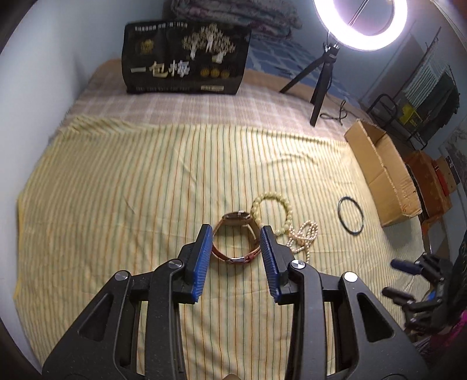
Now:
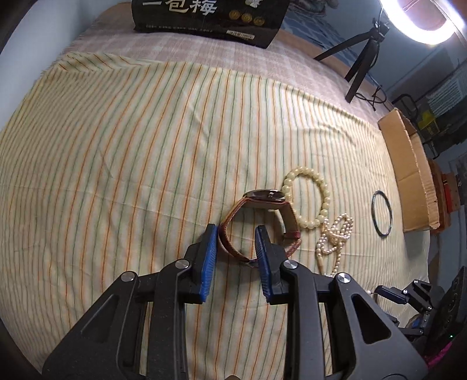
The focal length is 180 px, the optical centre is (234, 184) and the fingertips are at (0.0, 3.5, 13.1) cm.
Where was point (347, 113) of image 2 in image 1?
[309, 137]
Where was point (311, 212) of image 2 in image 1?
[277, 224]
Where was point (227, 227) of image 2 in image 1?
[215, 239]
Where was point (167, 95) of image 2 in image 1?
[163, 152]
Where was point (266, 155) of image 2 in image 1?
[238, 188]
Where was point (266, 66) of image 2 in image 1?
[235, 113]
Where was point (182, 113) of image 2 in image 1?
[176, 166]
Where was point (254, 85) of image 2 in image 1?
[226, 134]
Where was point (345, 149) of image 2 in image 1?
[307, 169]
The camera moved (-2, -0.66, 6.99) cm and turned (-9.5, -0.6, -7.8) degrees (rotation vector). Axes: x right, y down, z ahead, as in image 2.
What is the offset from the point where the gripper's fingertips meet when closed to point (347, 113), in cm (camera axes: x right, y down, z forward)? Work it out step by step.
Same point in image 1: (309, 137)
Lens distortion: too large to triangulate
Estimated depth ≈ 23.3 cm
Right of the camera ≈ 18.4 cm
Down from the camera ≈ -11.6 cm
From the fingertips = (right, down, depth) − fingertips = (18.4, -11.6, 23.3) − (0.0, 3.5, 13.1) = (18.4, -15.1, 10.2) cm
Between the fingers? no
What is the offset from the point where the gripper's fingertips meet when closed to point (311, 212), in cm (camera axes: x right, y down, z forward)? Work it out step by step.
Same point in image 1: (277, 224)
Lens distortion: too large to triangulate
Estimated depth ≈ 15.8 cm
Right of the camera ≈ 7.3 cm
Down from the camera ≈ 2.6 cm
From the fingertips = (right, down, depth) − fingertips = (7.3, 2.6, 15.8) − (0.0, 3.5, 13.1) = (7.3, -0.9, 2.7) cm
Between the fingers? no
